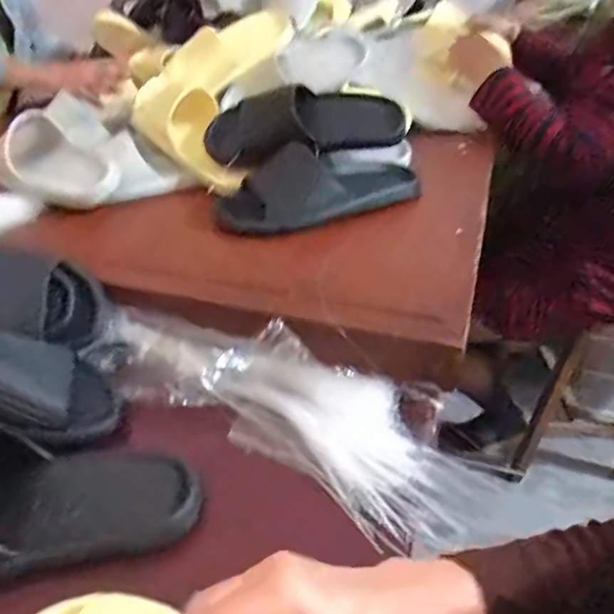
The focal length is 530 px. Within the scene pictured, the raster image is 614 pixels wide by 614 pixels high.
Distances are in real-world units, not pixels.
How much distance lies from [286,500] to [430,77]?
993 millimetres

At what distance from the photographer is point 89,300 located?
0.580 m

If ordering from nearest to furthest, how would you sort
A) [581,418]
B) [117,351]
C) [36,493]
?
[36,493], [117,351], [581,418]

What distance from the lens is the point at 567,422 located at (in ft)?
4.593

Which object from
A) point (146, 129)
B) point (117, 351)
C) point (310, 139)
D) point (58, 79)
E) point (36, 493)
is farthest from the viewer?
point (58, 79)

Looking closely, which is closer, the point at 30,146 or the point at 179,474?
the point at 179,474

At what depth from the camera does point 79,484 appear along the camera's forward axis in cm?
46.3

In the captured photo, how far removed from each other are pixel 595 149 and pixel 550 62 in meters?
0.440

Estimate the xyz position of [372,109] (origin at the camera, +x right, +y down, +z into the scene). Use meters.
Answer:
(0.095, -0.284, 0.762)

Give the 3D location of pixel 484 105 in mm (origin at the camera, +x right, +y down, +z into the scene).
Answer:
(351, -398, 1046)

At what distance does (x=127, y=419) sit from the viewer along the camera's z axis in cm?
50.3

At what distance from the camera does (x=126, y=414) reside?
510 mm

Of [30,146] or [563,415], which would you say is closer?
[30,146]

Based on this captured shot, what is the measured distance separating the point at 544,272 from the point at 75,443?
3.640ft

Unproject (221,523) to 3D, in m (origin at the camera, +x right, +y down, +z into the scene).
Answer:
(-0.075, 0.190, 0.465)

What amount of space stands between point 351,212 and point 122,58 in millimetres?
798

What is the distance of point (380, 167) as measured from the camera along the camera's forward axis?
0.785 metres

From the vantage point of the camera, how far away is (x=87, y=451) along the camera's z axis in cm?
47.6

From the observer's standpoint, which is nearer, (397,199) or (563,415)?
(397,199)

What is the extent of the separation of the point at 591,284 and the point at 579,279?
5.5cm

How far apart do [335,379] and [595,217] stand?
0.842 m

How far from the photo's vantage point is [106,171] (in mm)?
725

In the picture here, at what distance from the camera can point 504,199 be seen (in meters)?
1.161
